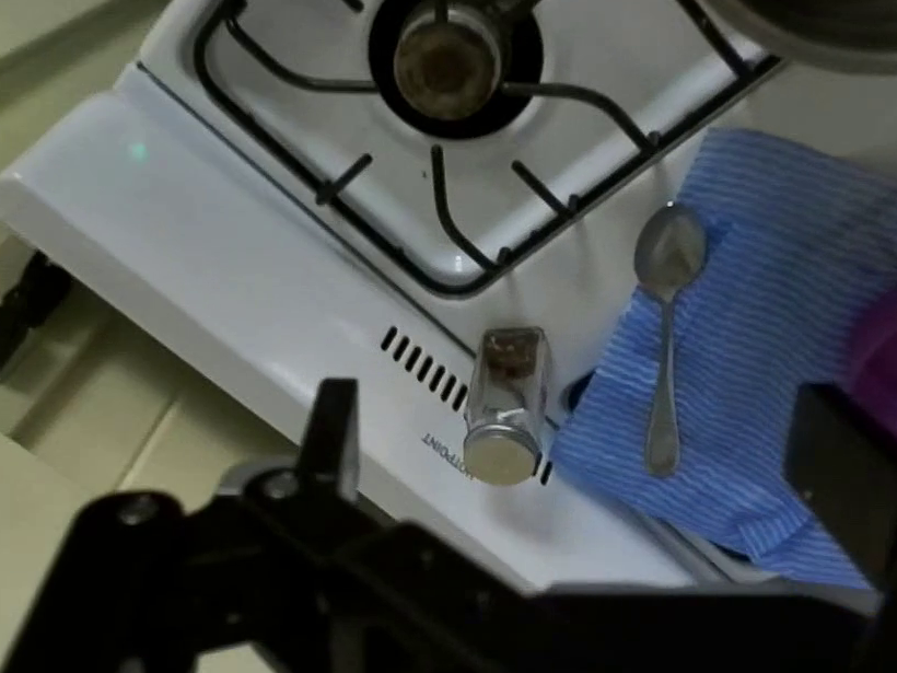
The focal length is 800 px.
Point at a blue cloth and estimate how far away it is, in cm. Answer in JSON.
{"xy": [828, 231], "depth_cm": 44.1}
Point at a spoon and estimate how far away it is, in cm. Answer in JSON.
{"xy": [672, 242], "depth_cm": 46.0}
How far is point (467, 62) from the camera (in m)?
0.439
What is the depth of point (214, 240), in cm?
47.2
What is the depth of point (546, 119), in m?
0.456
